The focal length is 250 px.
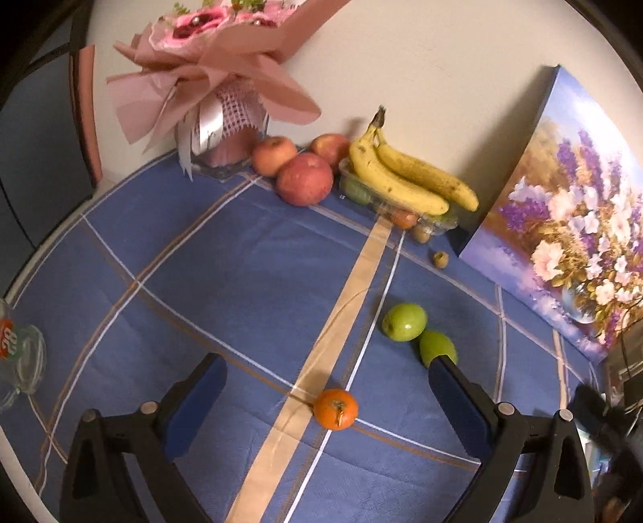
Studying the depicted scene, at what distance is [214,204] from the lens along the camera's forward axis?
0.982ft

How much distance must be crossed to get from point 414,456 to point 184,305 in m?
0.269

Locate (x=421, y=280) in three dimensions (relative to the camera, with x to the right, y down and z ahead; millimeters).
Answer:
(127, -2, 309)

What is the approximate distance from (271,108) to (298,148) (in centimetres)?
23.2

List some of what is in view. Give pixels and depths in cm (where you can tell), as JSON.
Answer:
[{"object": "painting", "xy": [571, 209]}, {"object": "blue cloth", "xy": [201, 250], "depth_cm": 25.5}, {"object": "clear tray", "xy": [436, 227]}]

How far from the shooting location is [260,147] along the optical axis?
0.323 meters

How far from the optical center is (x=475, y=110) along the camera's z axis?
0.266 meters

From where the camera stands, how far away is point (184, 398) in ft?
0.222

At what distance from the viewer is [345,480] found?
16.2 centimetres

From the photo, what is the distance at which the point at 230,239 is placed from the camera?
0.274 metres

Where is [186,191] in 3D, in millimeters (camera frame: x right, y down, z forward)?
(-203, -132, 302)

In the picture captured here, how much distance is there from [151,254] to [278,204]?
18.2 centimetres

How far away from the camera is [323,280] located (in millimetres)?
273

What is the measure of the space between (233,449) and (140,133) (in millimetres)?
360

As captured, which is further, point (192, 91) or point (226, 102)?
point (226, 102)

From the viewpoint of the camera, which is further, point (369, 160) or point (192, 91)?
point (369, 160)

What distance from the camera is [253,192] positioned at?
1.085 feet
